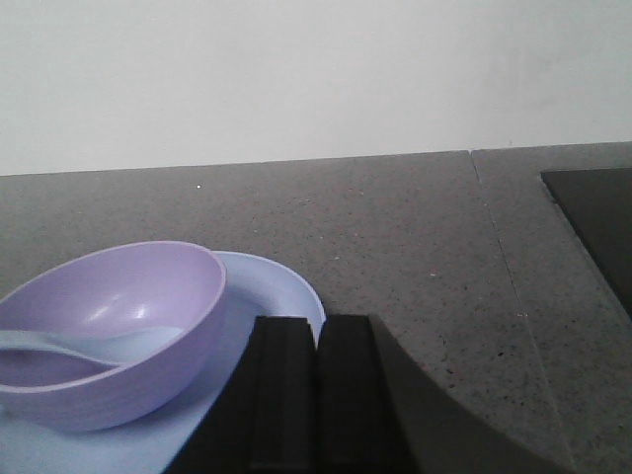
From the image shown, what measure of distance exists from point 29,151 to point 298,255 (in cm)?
54.4

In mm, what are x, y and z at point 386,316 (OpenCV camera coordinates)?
(46, 63, 328)

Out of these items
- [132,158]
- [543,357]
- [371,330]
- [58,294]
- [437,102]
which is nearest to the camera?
[371,330]

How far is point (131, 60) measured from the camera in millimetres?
648

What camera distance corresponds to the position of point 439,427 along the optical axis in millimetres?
72

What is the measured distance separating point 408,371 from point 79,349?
0.237m

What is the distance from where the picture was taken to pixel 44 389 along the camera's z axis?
20.8 centimetres

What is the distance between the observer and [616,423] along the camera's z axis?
237 millimetres

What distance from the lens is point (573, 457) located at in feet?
0.730

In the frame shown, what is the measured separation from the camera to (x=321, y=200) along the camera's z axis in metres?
0.523

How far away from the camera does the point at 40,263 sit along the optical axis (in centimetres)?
46.6

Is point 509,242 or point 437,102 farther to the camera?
point 437,102

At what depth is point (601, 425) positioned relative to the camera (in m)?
0.236

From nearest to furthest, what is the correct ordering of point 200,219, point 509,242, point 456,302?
point 456,302, point 509,242, point 200,219

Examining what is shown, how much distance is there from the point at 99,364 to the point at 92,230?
0.952ft

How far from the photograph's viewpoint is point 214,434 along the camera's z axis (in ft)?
0.238

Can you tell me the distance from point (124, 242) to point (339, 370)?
0.440 meters

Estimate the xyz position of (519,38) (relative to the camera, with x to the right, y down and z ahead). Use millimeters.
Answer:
(225, -206, 551)

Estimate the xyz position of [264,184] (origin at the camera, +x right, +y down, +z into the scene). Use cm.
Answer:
(-6.4, -4.7, 59.0)

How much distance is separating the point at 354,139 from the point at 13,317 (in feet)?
1.472

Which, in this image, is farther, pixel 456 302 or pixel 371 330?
pixel 456 302

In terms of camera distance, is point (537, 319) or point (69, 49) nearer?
point (537, 319)

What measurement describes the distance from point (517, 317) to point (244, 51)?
1.515ft
